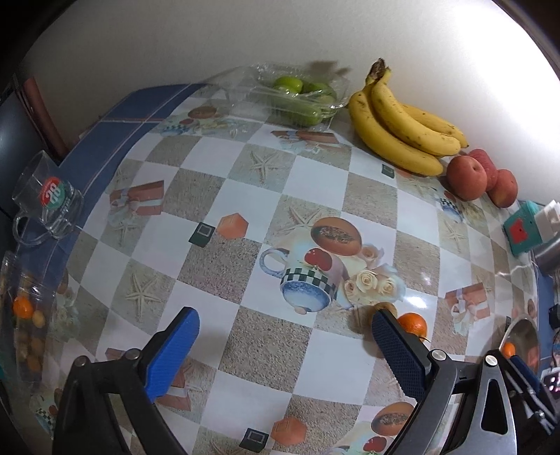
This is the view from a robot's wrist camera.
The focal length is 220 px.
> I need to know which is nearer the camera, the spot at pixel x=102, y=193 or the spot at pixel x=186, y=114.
The spot at pixel x=102, y=193
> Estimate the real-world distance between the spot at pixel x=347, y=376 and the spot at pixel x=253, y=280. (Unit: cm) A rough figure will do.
12 cm
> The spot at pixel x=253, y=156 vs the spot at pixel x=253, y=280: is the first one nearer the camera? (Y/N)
N
